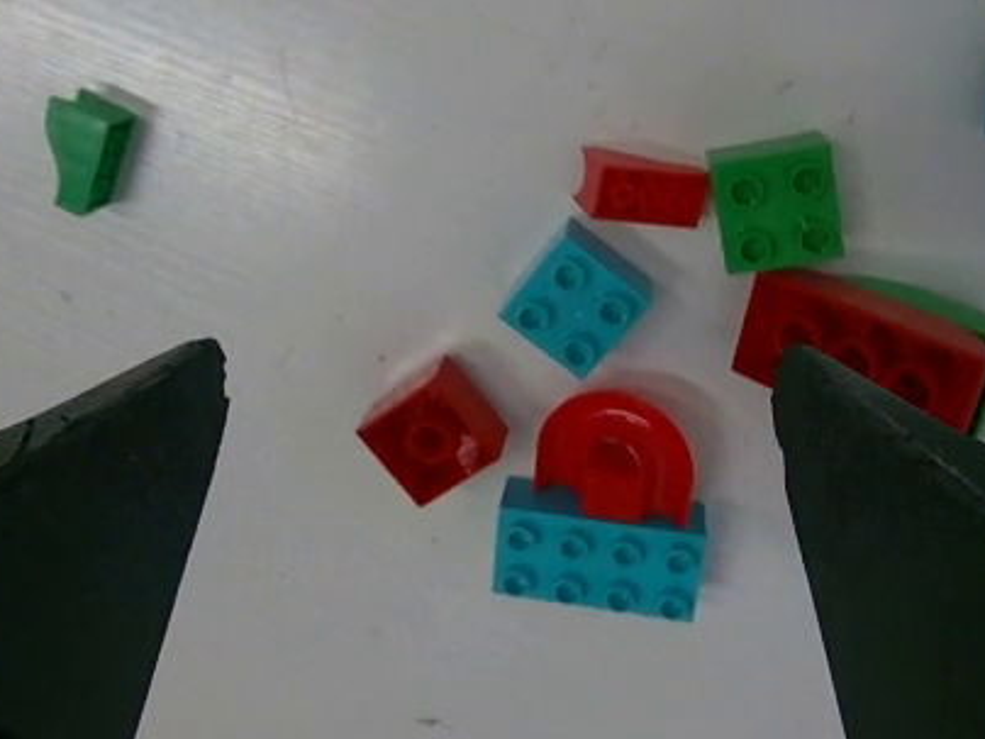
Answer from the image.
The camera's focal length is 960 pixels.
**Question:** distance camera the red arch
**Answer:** ~28.6 cm

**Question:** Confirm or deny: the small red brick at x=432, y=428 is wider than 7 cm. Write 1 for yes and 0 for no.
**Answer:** 0

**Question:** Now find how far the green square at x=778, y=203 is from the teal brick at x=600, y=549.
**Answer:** ~11.8 cm

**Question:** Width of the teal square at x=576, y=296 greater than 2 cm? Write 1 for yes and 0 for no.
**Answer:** 1

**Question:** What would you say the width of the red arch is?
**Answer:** ~4.7 cm

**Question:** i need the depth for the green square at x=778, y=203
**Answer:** ~25.2 cm

